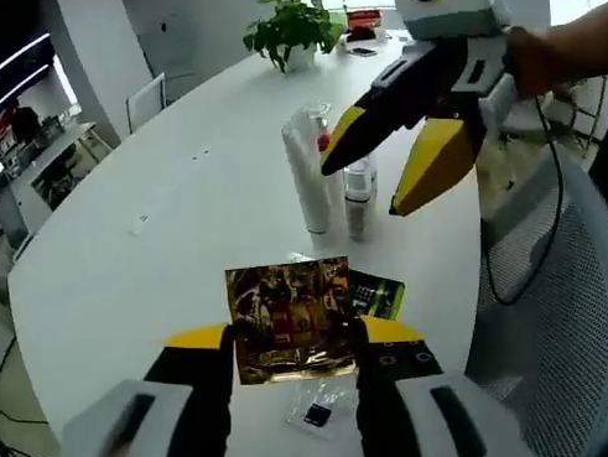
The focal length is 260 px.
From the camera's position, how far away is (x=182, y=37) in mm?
2244

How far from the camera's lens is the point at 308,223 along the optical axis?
0.323 meters

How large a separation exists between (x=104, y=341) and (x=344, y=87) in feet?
2.838

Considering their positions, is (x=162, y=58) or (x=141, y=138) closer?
(x=141, y=138)

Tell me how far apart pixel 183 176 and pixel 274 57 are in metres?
0.619

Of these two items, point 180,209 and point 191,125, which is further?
point 191,125

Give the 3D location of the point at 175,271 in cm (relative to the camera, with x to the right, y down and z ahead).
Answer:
(-20.2, 7.3, 37.5)

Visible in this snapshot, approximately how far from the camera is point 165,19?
2048 millimetres

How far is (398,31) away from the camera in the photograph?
1283mm

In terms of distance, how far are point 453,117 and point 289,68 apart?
1001mm

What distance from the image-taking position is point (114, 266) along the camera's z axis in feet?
1.329

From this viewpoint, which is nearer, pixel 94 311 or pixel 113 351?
pixel 113 351

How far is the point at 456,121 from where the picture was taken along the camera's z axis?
3.36 inches

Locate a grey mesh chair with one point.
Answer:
(565,315)

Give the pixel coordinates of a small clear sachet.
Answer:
(317,414)

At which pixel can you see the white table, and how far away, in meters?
(156, 240), 0.428 meters

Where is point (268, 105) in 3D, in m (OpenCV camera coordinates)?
(-0.105, -0.366, 0.715)

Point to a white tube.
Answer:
(311, 187)

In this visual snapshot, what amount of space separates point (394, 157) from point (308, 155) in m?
0.260

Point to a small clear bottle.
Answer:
(358, 203)

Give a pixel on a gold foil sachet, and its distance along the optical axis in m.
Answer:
(290, 321), 0.121 m

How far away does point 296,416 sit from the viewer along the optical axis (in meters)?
0.221

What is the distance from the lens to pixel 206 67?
2.534m
